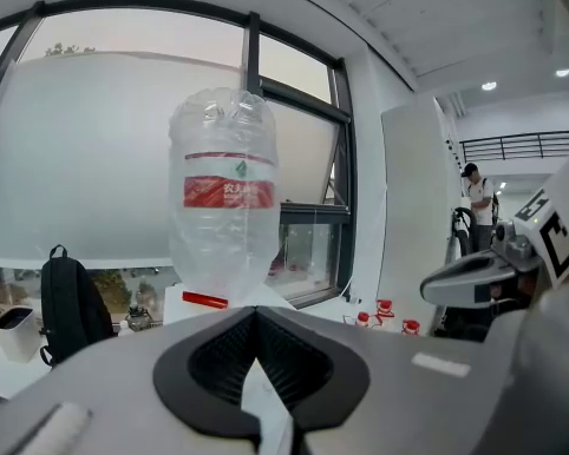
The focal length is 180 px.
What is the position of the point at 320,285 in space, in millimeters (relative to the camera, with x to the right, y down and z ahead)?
(324, 516, 1550)

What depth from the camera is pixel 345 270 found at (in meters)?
1.492

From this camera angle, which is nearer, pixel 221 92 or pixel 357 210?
pixel 221 92

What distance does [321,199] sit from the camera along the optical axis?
1.440 metres

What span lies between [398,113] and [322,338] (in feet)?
5.074

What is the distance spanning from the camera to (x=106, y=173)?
585 mm

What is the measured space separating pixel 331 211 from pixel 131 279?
1.363 meters

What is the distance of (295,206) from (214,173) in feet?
2.842

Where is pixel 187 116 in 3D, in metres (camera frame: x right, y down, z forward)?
(-0.183, -0.219, 0.277)

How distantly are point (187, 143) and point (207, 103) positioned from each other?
8.7 centimetres

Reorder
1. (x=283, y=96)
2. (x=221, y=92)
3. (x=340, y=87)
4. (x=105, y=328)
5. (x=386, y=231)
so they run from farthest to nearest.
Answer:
(x=340, y=87), (x=386, y=231), (x=283, y=96), (x=105, y=328), (x=221, y=92)

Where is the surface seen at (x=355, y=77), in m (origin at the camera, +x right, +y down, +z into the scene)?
(0.684, -1.325, 1.279)

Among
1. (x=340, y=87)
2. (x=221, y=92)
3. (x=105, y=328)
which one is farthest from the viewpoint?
(x=340, y=87)

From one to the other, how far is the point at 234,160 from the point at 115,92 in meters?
0.998

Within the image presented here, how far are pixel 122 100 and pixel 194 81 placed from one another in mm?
416

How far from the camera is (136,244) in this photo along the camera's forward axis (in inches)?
27.66

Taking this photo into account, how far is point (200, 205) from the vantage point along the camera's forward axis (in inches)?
11.25

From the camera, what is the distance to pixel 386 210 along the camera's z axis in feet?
4.018

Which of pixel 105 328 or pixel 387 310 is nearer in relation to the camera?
pixel 105 328

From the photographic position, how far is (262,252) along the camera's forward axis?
0.358 metres

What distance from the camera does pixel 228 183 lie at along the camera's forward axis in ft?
0.957

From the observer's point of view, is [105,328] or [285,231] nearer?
[105,328]

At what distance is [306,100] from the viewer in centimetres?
110.0
